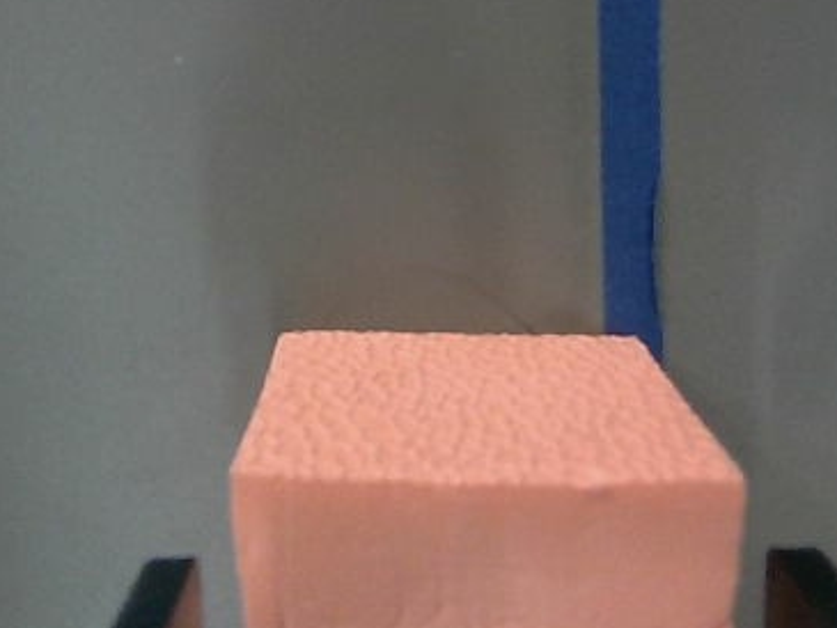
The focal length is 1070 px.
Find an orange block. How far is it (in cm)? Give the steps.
Position in the image: (489, 526)
Endpoints: (237, 543), (739, 543)
Apparent size = 739 - 237 = 502 px
Real size ~ 5.8 cm
Depth = focal length * real size / apparent size = 1070 * 5.8 / 502 = 12.4 cm
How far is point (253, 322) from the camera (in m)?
0.18
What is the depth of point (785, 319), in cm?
18.0
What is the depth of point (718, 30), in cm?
17.2
